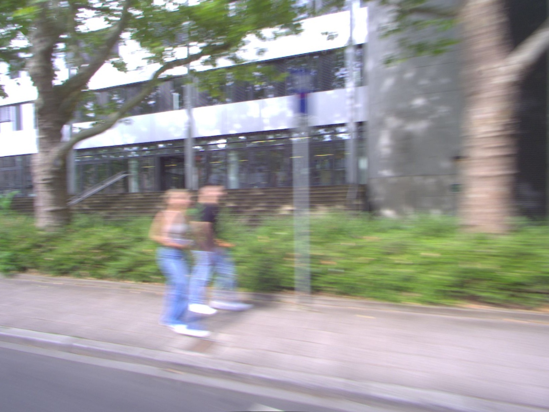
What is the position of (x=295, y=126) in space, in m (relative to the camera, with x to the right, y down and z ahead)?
(0.29, -1.06, 4.68)

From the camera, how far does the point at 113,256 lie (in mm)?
6689

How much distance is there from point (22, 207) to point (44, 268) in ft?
45.0

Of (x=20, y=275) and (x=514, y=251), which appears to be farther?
(x=20, y=275)

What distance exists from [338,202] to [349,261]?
705cm

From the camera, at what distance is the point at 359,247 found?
5420 millimetres

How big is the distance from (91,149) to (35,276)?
18.9 m

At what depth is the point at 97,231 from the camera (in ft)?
25.4

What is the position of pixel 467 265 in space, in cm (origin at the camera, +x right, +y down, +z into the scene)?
(249, 74, 439)

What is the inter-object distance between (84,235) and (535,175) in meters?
13.1

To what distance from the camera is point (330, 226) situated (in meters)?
6.40

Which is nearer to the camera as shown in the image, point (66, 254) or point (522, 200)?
point (66, 254)

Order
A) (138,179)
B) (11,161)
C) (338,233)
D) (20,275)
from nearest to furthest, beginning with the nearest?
(338,233) < (20,275) < (138,179) < (11,161)

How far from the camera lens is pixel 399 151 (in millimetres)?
12119

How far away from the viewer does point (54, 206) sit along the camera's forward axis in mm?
7509

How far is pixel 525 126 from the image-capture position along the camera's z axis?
10926 mm

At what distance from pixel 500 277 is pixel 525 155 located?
8.78 metres

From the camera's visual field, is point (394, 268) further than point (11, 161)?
No

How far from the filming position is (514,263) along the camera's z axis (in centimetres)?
434

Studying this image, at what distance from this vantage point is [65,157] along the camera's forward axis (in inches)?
300

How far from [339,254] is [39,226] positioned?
6.56 m

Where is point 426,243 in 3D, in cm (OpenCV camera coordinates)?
(237, 56, 531)

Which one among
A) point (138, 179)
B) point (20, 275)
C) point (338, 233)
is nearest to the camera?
point (338, 233)
